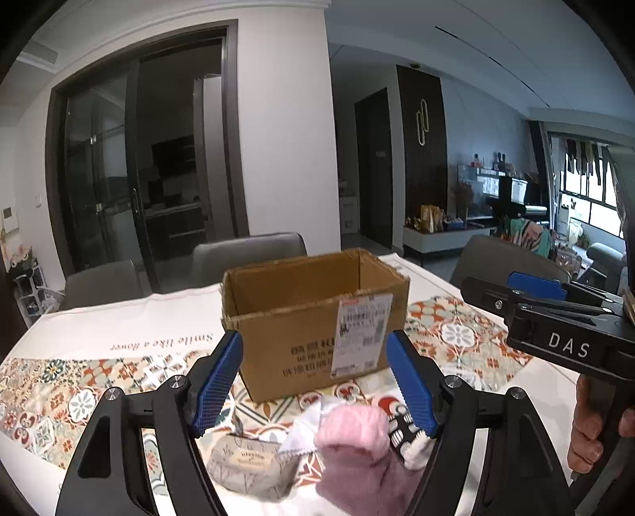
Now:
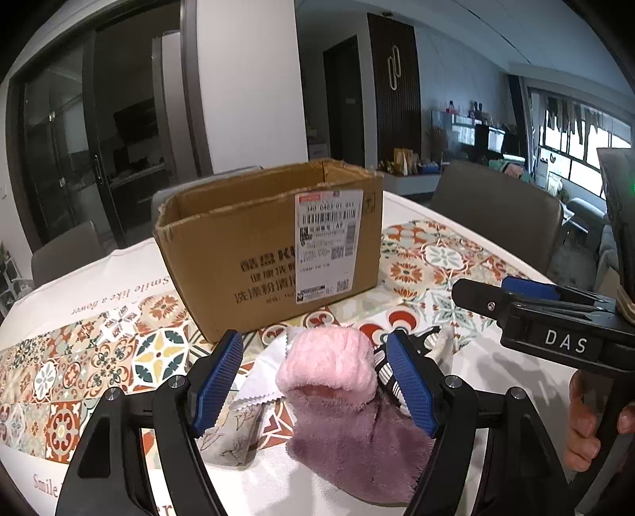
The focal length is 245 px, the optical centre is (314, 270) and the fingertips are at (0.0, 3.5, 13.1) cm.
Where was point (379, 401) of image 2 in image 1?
[389, 457]
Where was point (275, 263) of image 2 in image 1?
[318, 349]
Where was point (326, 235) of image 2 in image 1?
[360, 328]
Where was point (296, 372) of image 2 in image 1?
[332, 436]
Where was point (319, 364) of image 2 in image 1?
[349, 432]
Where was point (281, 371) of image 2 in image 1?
[319, 434]
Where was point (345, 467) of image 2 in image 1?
[359, 503]
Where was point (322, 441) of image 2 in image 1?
[343, 484]
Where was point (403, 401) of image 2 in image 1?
[406, 459]
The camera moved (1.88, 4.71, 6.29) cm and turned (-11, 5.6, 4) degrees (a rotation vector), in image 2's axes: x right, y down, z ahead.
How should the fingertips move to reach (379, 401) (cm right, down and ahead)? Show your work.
Match in image 1: (389, 457)
Lens distortion: too large to triangulate
Depth by eye: about 17.1 cm
Right of the camera: about 5.2 cm
Down from the camera: about 10.5 cm
Offset = (right, down, depth) - fingertips = (5.2, 10.5, 17.1) - (0.0, 3.5, 13.1) = (5.2, 7.0, 4.0) cm
Is that point where the fingertips would close? no
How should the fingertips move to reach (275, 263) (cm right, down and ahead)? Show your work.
Match in image 1: (318, 349)
Lens distortion: too large to triangulate
Depth by eye: about 23.4 cm
Right of the camera = (x - centre x) * depth / focal length = (275 - 314) * 23.4 / 245 = -3.7 cm
Down from the camera = (y - centre y) * depth / focal length = (263 - 270) * 23.4 / 245 = -0.7 cm
Offset = (right, down, depth) - fingertips = (-3.7, -0.7, 23.4) - (0.0, 3.5, 13.1) = (-3.7, -4.2, 10.3) cm
Is that point where the fingertips would close? no
